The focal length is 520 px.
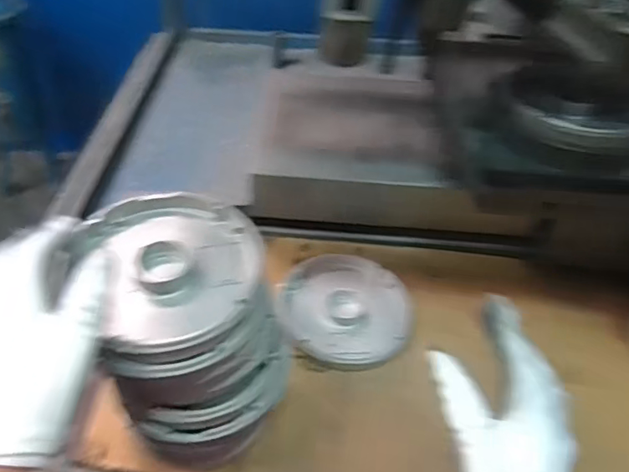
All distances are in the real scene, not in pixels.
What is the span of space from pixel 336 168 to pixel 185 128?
0.52 meters

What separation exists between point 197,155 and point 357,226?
1.554ft

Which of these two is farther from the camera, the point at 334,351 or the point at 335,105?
the point at 335,105

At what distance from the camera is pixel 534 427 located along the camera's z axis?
31.5 cm

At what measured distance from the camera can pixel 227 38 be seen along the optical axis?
4.230ft

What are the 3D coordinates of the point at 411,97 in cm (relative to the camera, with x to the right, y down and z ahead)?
(13.4, -19.3, 72.4)

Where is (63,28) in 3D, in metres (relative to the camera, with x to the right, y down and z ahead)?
(-0.807, -0.666, 1.570)

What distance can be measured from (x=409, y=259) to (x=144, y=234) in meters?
0.35

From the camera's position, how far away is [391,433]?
0.50 metres

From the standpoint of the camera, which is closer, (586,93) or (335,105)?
(586,93)

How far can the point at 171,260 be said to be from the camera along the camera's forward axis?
14.65 inches

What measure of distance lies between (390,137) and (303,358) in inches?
11.67

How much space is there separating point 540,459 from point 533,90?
1.273 ft

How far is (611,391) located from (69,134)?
5.764 ft

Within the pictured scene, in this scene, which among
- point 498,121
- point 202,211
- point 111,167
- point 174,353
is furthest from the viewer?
point 111,167

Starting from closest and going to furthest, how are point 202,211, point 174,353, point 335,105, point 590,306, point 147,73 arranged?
point 174,353, point 202,211, point 590,306, point 335,105, point 147,73

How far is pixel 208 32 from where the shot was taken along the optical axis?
4.168ft

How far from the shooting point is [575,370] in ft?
2.06

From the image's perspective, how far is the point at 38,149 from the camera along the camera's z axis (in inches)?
67.91

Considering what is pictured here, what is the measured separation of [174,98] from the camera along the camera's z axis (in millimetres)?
1106

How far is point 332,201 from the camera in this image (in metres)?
0.61

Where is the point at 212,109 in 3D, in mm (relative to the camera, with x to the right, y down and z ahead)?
(-219, -272, 1092)
